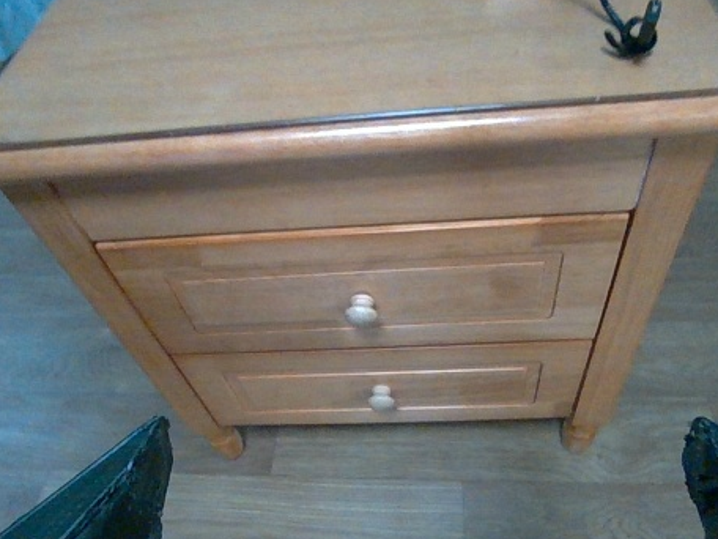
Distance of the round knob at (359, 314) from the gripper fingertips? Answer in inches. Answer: Estimated at 14.4 in.
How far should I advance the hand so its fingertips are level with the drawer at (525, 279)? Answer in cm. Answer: Looks like 32.4 cm.
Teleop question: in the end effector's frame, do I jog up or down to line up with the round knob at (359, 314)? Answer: It's down in the gripper's frame.
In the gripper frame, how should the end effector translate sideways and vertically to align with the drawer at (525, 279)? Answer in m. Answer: It's 0.109 m to the right and 0.152 m down in the gripper's frame.
